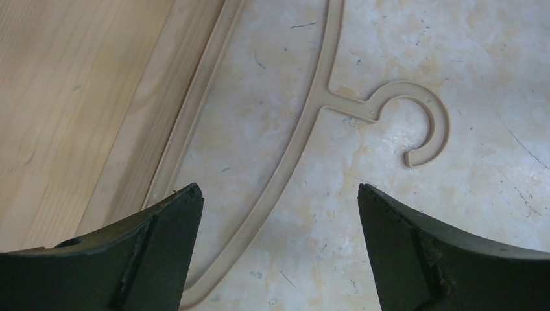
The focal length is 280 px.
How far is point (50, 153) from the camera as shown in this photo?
0.233 m

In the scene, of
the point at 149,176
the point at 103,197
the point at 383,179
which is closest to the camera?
the point at 103,197

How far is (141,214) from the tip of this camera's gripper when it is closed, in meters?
0.069

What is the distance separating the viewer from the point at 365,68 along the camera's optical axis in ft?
0.846

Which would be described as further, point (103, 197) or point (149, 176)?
point (149, 176)

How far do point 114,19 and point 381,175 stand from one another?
0.914ft

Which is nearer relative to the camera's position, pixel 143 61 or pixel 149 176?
pixel 149 176

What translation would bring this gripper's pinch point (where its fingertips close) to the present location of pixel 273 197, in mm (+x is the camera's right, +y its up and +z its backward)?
(-5, -17, -91)

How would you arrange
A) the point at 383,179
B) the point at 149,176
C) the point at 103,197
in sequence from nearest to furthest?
the point at 103,197
the point at 149,176
the point at 383,179

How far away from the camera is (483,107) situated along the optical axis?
0.256 m

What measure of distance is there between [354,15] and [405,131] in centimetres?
12.0

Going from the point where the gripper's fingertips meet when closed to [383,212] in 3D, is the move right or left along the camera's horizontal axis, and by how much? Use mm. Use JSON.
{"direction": "right", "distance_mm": 42}

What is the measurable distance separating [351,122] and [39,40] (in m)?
0.287

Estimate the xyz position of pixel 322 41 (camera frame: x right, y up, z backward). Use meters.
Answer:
(0.040, 0.107, -0.260)

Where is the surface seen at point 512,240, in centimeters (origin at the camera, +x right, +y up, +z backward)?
(20.3, -7.4, -24.1)

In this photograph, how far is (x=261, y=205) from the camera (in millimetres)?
239

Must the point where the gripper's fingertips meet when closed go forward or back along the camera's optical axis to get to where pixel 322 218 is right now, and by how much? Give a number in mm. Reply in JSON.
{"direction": "forward", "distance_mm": 90}

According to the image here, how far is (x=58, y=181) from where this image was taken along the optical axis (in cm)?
23.1

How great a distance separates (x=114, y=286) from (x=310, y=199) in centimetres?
18.3

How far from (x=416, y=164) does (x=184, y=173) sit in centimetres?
20.3

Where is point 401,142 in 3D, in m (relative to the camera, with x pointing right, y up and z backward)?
(0.109, 0.011, -0.250)

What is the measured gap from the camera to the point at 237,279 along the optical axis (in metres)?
0.230

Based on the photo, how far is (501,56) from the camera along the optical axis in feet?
0.865

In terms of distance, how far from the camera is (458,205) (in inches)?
9.59

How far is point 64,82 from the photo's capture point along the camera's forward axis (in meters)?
0.242

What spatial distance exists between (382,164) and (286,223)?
3.85 inches
